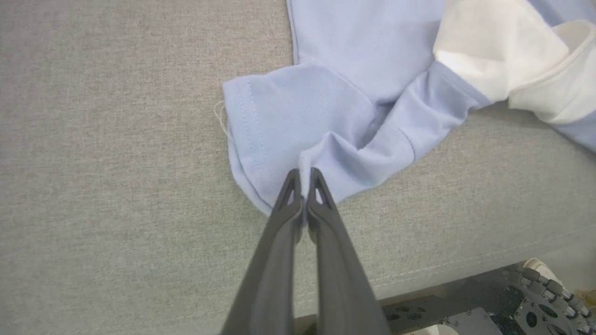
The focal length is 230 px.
Pixel [105, 83] sits 148 millimeters from the camera.
Seen from the camera, pixel [292, 52] lies further off than pixel [211, 198] by about 24 millimeters.
The distance between the lens and pixel [282, 119] is 150 millimeters.
Between pixel [240, 255] and pixel [304, 192], the one more in the foreground is pixel [304, 192].
